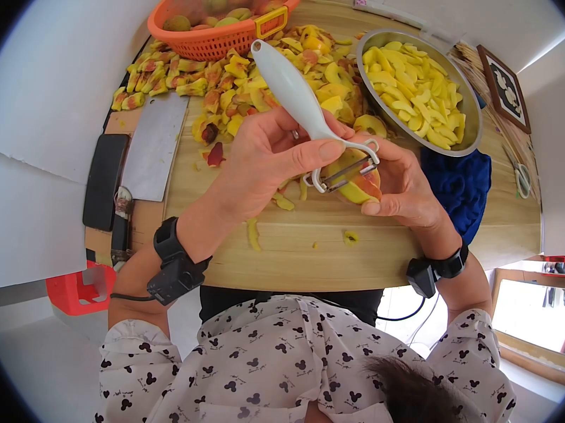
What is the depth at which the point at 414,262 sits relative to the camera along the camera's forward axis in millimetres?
254

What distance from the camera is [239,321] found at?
1.079 ft

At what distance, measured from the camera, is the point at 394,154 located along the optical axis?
188 mm

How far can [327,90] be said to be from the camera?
247 millimetres

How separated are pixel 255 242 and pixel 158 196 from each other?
0.499 ft

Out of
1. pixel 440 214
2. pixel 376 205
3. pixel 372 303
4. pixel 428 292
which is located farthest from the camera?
pixel 372 303

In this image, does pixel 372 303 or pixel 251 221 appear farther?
pixel 372 303

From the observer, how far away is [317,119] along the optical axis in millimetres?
152

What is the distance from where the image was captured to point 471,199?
0.249 m

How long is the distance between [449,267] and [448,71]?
0.355 metres

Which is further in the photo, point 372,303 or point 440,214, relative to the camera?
point 372,303

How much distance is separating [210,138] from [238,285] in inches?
8.08

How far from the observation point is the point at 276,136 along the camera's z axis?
182 millimetres

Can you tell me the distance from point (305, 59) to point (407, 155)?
0.176 metres

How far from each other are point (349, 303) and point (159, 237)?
0.419m

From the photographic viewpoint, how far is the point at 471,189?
24.3 centimetres

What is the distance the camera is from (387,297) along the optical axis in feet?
3.369

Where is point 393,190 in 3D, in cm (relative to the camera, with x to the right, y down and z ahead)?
(13.2, -2.5, 23.4)

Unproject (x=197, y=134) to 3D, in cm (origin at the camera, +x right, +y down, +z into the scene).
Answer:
(-12.0, -10.7, 27.2)

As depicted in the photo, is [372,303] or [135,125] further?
[372,303]

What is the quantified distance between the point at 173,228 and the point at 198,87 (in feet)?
0.711

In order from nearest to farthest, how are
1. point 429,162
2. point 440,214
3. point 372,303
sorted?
point 440,214 → point 429,162 → point 372,303

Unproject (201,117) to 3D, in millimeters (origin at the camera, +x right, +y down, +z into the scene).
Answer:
(-124, -141, 292)
